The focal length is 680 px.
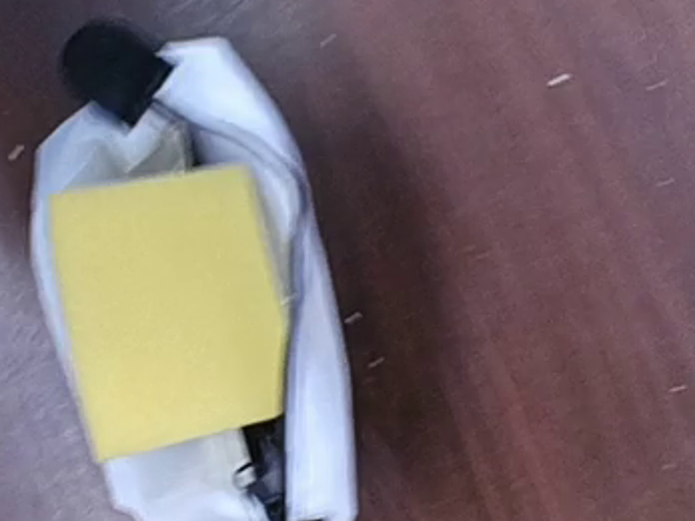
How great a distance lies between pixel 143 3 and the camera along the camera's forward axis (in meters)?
0.313

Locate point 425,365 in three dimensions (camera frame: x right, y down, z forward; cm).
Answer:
(3.5, 4.6, 29.9)

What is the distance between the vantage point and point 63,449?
0.290 metres

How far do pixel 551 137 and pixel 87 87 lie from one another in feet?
0.685

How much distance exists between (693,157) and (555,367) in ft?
0.424

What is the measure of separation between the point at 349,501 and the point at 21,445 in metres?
0.174

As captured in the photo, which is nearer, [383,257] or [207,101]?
[207,101]

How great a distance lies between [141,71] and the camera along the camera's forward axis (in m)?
0.225

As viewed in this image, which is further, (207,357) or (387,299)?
(387,299)

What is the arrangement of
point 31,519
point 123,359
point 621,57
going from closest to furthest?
point 123,359 < point 31,519 < point 621,57

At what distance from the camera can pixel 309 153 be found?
12.08 inches

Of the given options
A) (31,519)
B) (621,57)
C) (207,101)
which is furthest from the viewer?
(621,57)

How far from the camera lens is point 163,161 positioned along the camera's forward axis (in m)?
0.240

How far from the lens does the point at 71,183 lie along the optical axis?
225 millimetres

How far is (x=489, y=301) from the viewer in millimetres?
303

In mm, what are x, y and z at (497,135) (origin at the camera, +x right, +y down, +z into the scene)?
(71, -58, 310)

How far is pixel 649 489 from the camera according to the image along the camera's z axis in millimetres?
296

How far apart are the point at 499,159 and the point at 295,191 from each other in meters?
0.128

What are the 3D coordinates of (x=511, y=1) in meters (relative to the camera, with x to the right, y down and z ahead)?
(0.084, -0.129, 0.318)

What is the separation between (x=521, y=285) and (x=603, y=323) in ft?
0.147

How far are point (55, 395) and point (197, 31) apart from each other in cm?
18.7

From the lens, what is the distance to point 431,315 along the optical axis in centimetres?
30.1
